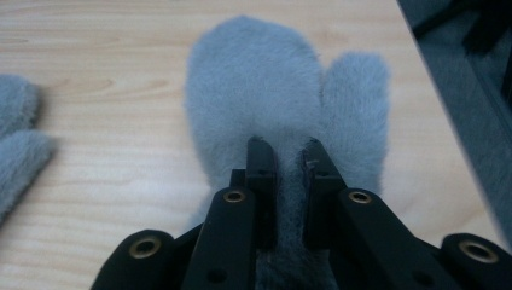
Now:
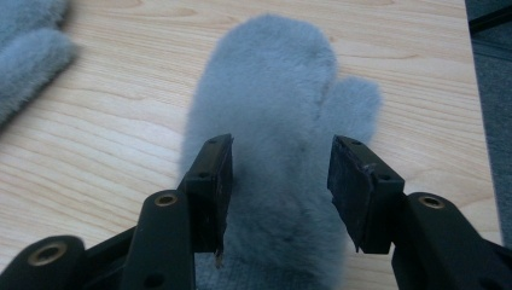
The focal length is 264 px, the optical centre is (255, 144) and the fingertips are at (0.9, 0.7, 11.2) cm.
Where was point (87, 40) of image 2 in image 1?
[64, 131]
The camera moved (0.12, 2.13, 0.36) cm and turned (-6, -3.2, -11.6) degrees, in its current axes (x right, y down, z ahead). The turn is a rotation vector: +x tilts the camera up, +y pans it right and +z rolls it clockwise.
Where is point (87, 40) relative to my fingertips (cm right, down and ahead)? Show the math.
Same point in image 1: (64, 131)
Lens distortion: small
Without the rotation = (64, 131) rotated by (6, 3.2, 11.6) degrees = (91, 68)
Shift in y = 68 - 40 = 28 px
Pixels from centre = 68 - 144 = -76 px
Depth = (focal length · move down - pixels from centre · move ahead) / shift = (264 · 2.13 - (-76) · 0.36) / 28 = (562.32 - (-27.36)) / 28 = 589.68 / 28 = 21.1 cm
Right of the camera ≈ -13.6 cm
Down from the camera ≈ -8.4 cm
Offset = (right, down, depth) - fingertips = (-13.6, -8.4, 21.1) - (0.9, 0.7, 11.2) = (-14.5, -9.1, 9.9) cm
Between the fingers? no
